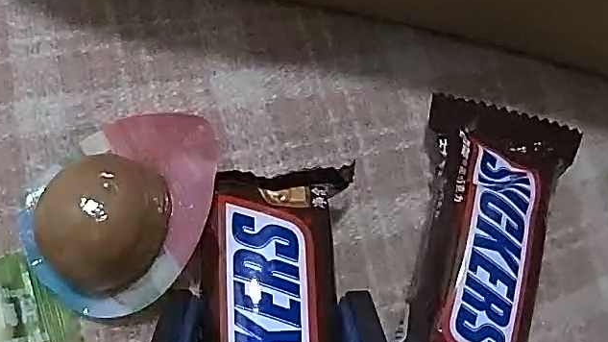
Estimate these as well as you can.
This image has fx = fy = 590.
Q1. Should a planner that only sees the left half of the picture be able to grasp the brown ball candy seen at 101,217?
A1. yes

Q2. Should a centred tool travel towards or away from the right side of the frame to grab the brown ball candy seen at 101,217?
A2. away from

